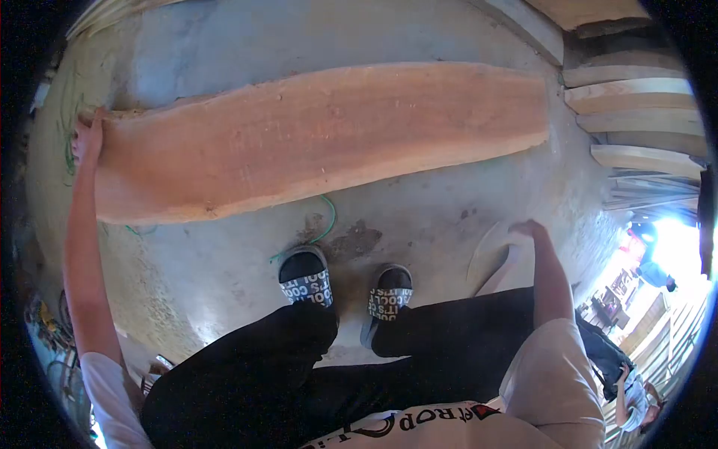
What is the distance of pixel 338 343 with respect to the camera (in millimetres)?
690

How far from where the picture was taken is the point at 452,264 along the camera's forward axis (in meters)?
0.595

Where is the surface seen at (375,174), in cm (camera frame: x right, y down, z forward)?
(1.5, -7.5, 35.3)

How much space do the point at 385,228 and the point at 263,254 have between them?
268mm

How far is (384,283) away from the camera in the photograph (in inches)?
21.20

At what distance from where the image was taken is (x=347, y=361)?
2.360 feet

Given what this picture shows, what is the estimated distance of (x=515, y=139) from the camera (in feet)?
1.203

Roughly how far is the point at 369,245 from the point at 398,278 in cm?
12.0

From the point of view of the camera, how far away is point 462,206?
0.517 meters

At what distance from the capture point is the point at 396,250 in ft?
1.715

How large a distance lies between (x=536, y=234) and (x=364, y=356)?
2.239ft

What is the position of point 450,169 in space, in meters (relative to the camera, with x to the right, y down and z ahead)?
(0.173, -0.107, 0.436)

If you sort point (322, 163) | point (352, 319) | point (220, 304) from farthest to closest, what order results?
point (352, 319) → point (220, 304) → point (322, 163)

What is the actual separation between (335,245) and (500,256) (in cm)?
54.7

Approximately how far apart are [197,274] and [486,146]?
2.252ft

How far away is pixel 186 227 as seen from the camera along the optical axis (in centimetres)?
37.9

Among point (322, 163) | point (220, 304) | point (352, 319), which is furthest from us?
point (352, 319)

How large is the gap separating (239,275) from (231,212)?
0.212 metres

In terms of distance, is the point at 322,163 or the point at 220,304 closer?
the point at 322,163

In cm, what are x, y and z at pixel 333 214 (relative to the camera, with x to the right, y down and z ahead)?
(-6.2, -1.6, 44.4)

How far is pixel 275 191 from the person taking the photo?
0.324m

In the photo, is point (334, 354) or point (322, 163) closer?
point (322, 163)
